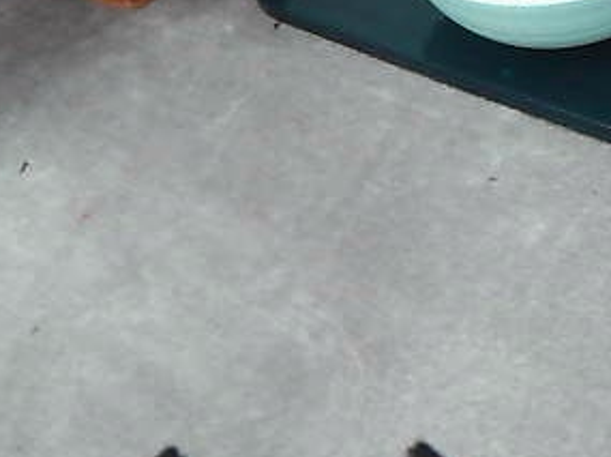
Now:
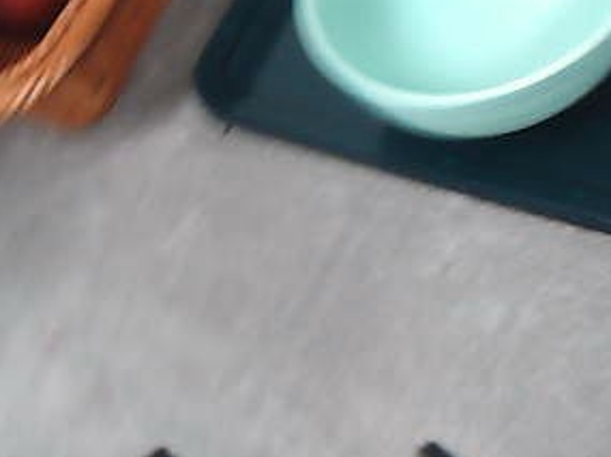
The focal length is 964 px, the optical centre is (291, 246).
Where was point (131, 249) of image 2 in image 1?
[170, 134]
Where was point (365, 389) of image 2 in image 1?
[395, 291]
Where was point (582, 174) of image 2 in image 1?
out of view
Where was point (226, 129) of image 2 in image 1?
[276, 24]
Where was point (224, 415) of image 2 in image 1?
[250, 304]
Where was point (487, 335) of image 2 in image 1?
[525, 250]
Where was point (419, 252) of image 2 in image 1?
[464, 161]
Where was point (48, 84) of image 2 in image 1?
out of view
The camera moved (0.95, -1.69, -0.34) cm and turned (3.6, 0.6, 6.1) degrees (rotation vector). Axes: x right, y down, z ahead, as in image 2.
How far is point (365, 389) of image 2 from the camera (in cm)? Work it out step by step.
In image 1: (395, 291)
Lens distortion: small
Without the rotation = (395, 291) rotated by (-3.6, -0.6, -6.1) degrees = (393, 341)
Shift in y = 341 - 389 = -48 px
Pixels from centre = 341 - 246 = 95 px
Depth = (focal length × move down - pixels from centre × move ahead) / shift = (964 × (-1.69) - 95 × (-0.34)) / (-48) = (-1629.16 - (-32.3)) / (-48) = -1596.86 / (-48) = 33.3 cm
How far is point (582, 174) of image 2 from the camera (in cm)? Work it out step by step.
In image 1: out of view, so can't triangulate
Estimated depth ≈ 33.3 cm
